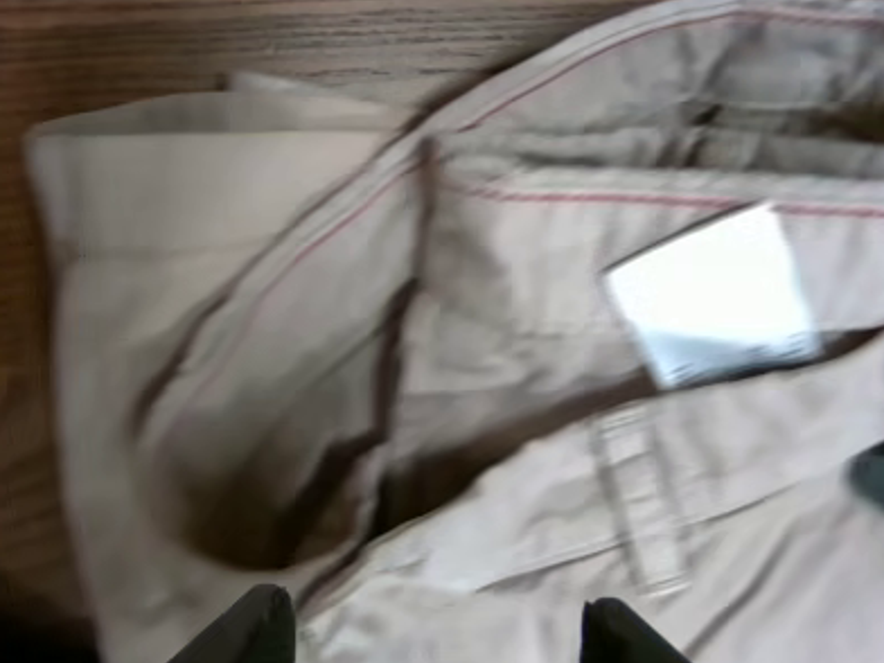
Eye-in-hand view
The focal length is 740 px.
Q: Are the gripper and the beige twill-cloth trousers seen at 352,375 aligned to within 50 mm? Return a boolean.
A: True
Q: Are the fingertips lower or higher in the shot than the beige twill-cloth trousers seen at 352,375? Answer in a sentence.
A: In the shot, the fingertips appear lower than the beige twill-cloth trousers seen at 352,375.
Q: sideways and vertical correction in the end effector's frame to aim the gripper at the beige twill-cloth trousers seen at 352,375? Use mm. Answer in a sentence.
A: You'd move 27 mm left and 29 mm down.
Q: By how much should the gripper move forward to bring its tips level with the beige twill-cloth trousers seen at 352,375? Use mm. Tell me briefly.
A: Around 129 mm forward.
